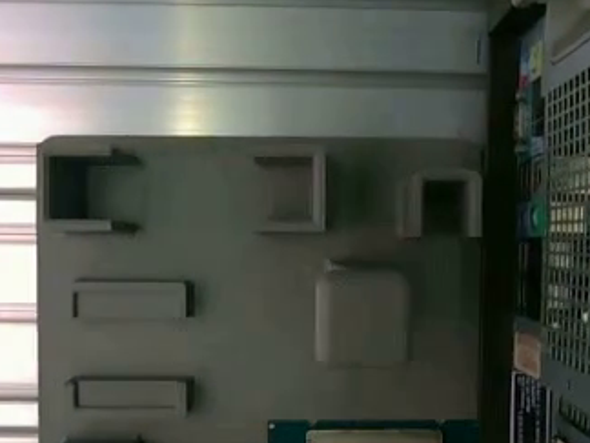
Q1. Tell me the distance from the viewpoint to the point at (366, 387). I need it in cm.
A1. 35.1

Q2. What depth would a depth sensor at the camera report for the point at (137, 420)? I need it in cm.
A2. 35.2

Q3. What's the depth of the point at (536, 226) in this frame? I need it in cm.
A3. 31.3

Q4. Distance of the point at (519, 39) from the lens? I need it in cm.
A4. 33.8

